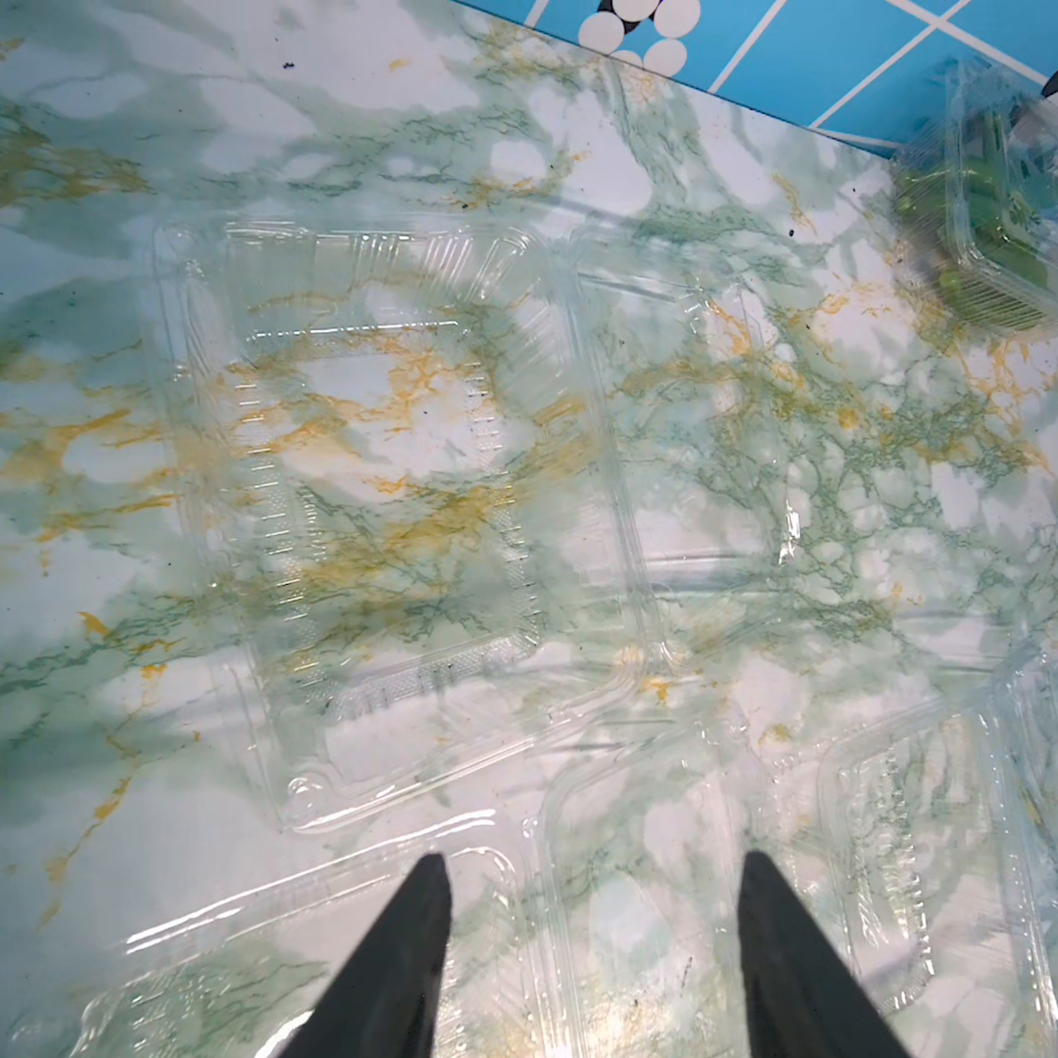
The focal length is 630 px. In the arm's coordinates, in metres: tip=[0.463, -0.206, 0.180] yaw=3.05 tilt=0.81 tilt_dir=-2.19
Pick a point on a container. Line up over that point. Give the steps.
Container: pixel (404, 507)
Spot straight below the gripper: (372, 764)
Error right in the picture ≈ 0.007 m
Error up in the picture ≈ 0.093 m
Picture right, in the arm's axes = (cos(yaw), sin(yaw)) = (cos(3.05), sin(3.05)) = (-0.996, 0.091)
Picture up, in the arm's axes = (-sin(yaw), cos(yaw)) = (-0.091, -0.996)
Move = error right × picture right + error up × picture up = 0.007 × (-0.996, 0.091) + 0.093 × (-0.091, -0.996) = (-0.015, -0.092) m
Goal = tip + move = (0.463, -0.206) + (-0.015, -0.092) = (0.448, -0.298) m
Distance to move = √((-0.015)² + (-0.092)²) = 0.093 m
Lined up before the move (within 0.02 m)? 0.093 ≥ 0.02, so no
